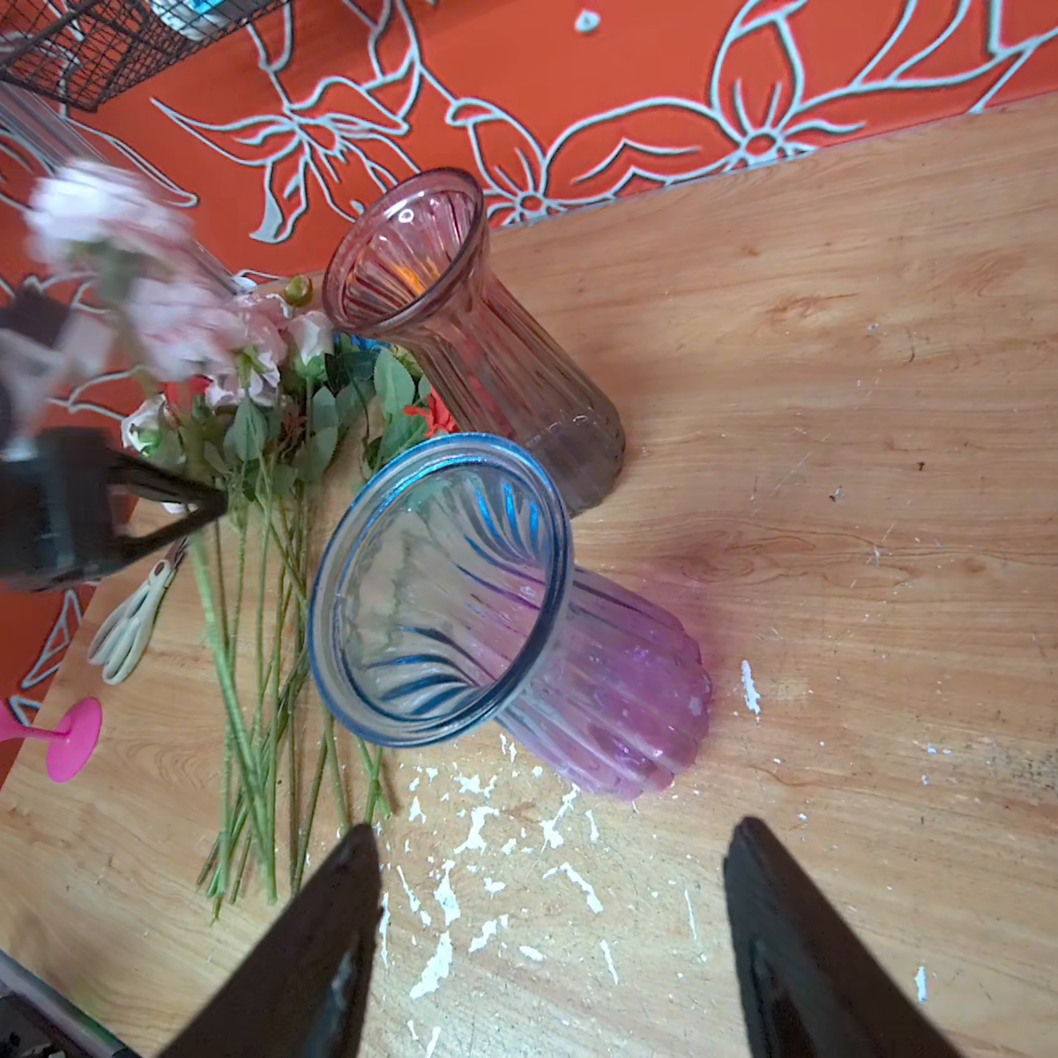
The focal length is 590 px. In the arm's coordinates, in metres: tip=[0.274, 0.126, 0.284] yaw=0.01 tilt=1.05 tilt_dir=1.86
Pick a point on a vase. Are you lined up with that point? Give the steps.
Vase: at (467, 629)
Going straight down, the gripper lands at: (778, 861)
Error right in the image ≈ -0.083 m
Error up in the image ≈ 0.076 m
Image right, in the arm's axes = (cos(yaw), sin(yaw)) = (cos(0.01), sin(0.01)) = (1.000, 0.010)
Image up, in the arm's axes = (-sin(yaw), cos(yaw)) = (-0.010, 1.000)
Move = error right × image right + error up × image up = -0.083 × (1.000, 0.010) + 0.076 × (-0.010, 1.000) = (-0.084, 0.075) m
New position = tip + move = (0.274, 0.126) + (-0.084, 0.075) = (0.190, 0.201) m
Distance to move = √((-0.084)² + 0.075²) = 0.113 m
Lined up (within 0.02 m)? 0.113 ≥ 0.02, so no
